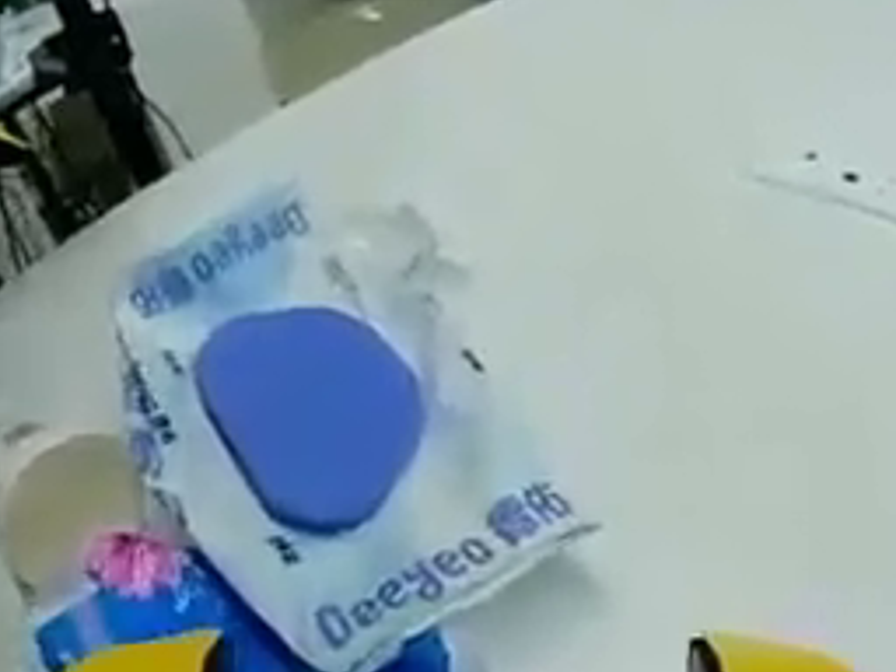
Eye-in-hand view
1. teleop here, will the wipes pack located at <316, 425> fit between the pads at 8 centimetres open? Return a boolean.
false
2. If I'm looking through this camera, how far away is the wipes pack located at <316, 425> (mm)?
261 millimetres
